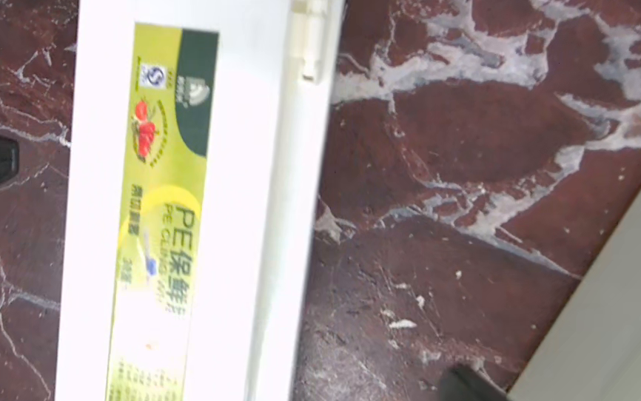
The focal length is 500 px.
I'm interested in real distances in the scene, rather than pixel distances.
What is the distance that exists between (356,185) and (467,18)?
0.287 ft

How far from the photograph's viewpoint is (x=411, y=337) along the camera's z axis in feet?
0.91

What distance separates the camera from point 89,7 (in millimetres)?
161

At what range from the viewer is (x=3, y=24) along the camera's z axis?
0.26 meters

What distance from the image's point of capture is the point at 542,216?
0.26 meters

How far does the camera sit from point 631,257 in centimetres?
23.5

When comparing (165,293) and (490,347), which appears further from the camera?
(490,347)

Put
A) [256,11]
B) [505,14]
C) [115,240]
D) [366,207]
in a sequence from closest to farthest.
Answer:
[256,11], [115,240], [505,14], [366,207]

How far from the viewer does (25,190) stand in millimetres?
279

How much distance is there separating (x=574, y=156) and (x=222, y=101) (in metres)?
0.16

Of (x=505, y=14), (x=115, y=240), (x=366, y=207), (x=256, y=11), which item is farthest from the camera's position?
(x=366, y=207)

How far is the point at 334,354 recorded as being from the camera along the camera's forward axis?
0.933 ft

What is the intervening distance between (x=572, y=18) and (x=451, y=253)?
10.9 centimetres

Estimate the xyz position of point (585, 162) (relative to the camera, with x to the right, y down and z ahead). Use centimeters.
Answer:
(10.8, -1.9, 25.2)

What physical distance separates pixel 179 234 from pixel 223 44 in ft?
0.22

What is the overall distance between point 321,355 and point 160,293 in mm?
122

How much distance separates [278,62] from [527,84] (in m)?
0.13

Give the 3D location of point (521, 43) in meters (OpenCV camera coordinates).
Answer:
(0.084, -0.066, 0.241)

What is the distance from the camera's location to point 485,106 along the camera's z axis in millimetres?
249

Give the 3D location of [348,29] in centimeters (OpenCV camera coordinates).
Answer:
(1.2, -7.7, 24.3)

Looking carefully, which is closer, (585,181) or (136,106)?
(136,106)

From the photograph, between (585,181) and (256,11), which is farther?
(585,181)

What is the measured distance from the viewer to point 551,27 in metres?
0.24
